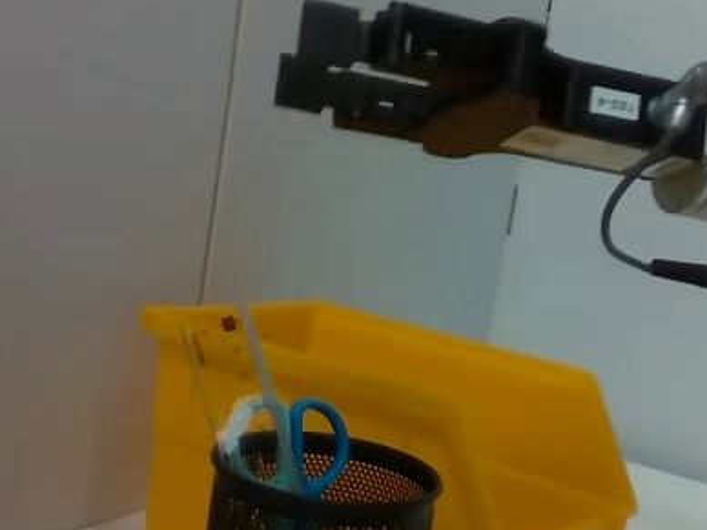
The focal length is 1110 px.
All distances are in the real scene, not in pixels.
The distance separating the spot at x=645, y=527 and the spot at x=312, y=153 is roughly 12.8 inches.
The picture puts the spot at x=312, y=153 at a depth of 26.9 inches.
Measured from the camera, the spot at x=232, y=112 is 24.1 inches away.
